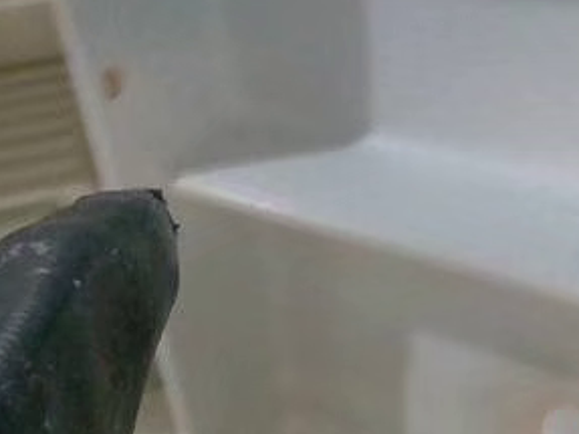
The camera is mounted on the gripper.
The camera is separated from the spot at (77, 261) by 7.7 cm.
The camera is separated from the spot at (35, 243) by 7.8 cm.
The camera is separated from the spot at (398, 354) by 54.8 cm.
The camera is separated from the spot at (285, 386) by 56.5 cm.
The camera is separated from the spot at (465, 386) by 53.2 cm.
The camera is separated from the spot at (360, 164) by 43.1 cm.
